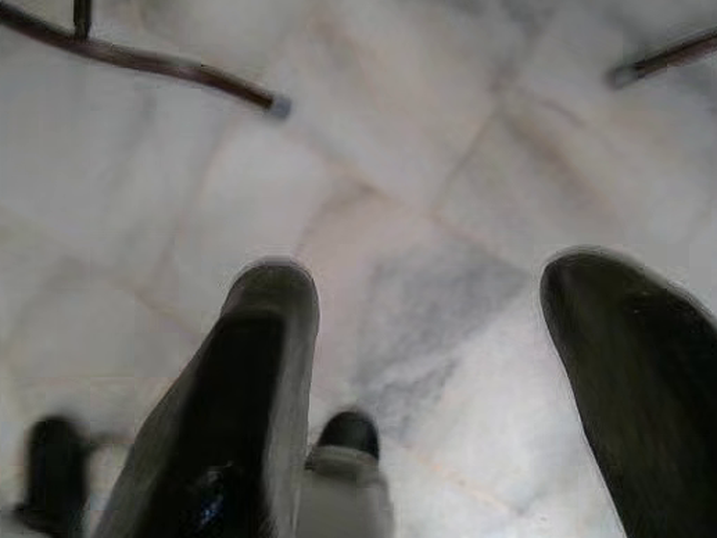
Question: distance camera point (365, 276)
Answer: Close to 0.666 m.

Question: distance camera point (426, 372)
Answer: Close to 0.651 m.

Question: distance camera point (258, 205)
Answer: Close to 0.675 m.

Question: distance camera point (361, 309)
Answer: Close to 0.661 m.

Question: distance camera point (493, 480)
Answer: Close to 0.633 m.

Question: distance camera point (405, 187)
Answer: Close to 0.678 m.

